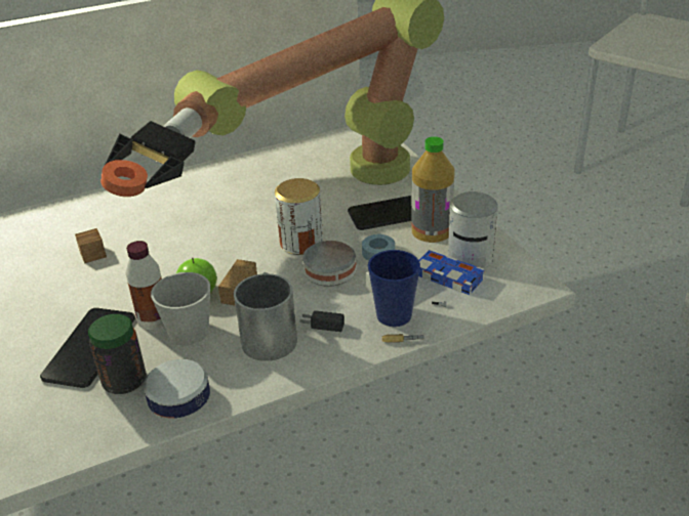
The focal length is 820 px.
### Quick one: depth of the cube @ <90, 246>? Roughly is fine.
137cm

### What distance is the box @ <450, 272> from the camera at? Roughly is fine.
129cm

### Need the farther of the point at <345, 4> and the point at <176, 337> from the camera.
The point at <345, 4>

